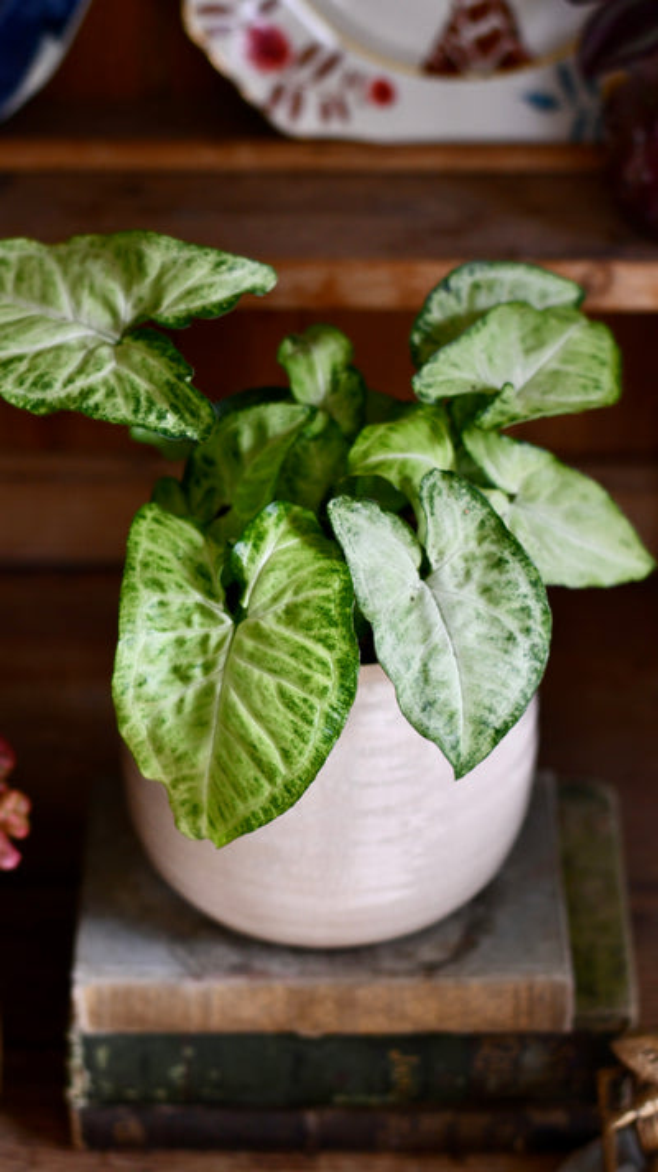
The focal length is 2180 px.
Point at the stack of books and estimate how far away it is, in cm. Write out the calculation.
Pixel: (356, 1011)
Opposite edges: (74, 1036), (632, 976)
Span in pixels = √((632 − 74)² + (1036 − 976)²) = 561 px
Real span ≈ 19.3 cm
Depth = focal length × real span ÷ span in pixels = 2180 × 19.3 ÷ 561 = 75.0 cm
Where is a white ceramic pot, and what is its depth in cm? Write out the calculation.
Pixel: (354, 837)
Opposite edges: (173, 886), (528, 787)
Span in pixels = √((528 − 173)² + (886 − 787)²) = 369 px
Real span ≈ 11.9 cm
Depth = focal length × real span ÷ span in pixels = 2180 × 11.9 ÷ 369 = 70.3 cm
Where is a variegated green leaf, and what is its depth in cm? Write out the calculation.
Pixel: (232, 665)
Opposite edges: (222, 843), (259, 514)
Span in pixels = √((259 − 222)² + (843 − 514)²) = 331 px
Real span ≈ 9.6 cm
Depth = focal length × real span ÷ span in pixels = 2180 × 9.6 ÷ 331 = 63.2 cm
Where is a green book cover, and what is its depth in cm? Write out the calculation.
Pixel: (407, 1054)
Opposite edges: (71, 1098), (629, 955)
Span in pixels = √((629 − 71)² + (1098 − 955)²) = 576 px
Real span ≈ 19.9 cm
Depth = focal length × real span ÷ span in pixels = 2180 × 19.9 ÷ 576 = 75.3 cm
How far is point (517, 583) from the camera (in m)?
0.640
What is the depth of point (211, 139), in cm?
86.0
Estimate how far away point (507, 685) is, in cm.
63.0
